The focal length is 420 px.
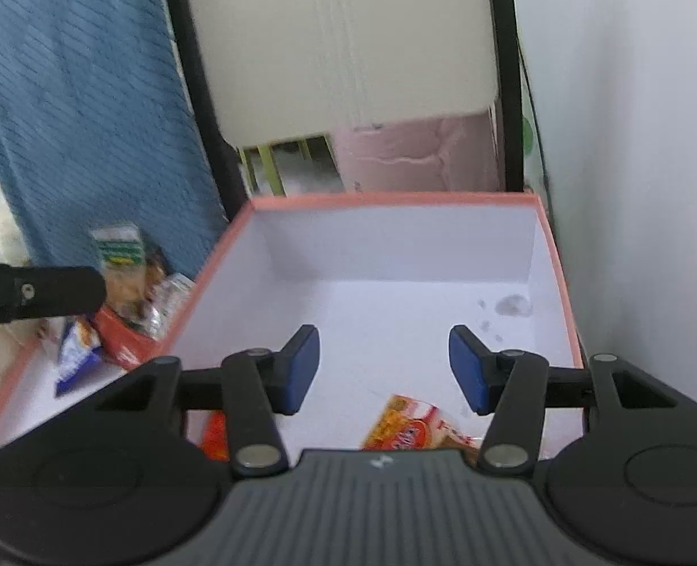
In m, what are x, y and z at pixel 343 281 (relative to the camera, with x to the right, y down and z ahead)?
(-0.005, -0.002, 0.480)

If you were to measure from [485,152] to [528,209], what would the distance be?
63.9cm

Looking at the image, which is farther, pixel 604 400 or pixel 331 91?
pixel 331 91

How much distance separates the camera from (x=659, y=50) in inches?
11.98

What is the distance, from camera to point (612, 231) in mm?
532

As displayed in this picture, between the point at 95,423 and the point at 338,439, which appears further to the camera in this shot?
the point at 338,439

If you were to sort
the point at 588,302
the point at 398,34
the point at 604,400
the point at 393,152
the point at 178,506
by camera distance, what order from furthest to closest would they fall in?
1. the point at 393,152
2. the point at 588,302
3. the point at 398,34
4. the point at 604,400
5. the point at 178,506

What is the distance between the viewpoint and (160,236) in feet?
1.484

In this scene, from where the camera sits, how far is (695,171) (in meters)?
0.304

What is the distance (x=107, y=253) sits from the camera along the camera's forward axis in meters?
0.483

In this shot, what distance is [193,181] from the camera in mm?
400

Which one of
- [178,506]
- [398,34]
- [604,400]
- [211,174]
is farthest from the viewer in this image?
[211,174]

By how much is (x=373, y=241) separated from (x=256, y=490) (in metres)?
0.390

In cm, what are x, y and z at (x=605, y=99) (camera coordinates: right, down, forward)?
(35.2, -24.6, 46.6)

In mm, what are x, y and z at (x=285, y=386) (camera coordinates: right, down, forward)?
(-14, 23, 92)

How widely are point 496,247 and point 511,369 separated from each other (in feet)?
1.097

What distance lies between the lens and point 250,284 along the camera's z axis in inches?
16.81

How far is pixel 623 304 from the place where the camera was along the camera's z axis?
522 millimetres

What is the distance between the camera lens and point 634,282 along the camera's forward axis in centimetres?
48.4

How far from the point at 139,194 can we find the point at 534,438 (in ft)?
1.505

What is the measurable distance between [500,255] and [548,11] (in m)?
0.509

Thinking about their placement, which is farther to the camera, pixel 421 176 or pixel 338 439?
pixel 421 176

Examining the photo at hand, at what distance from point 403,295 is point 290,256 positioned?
130mm
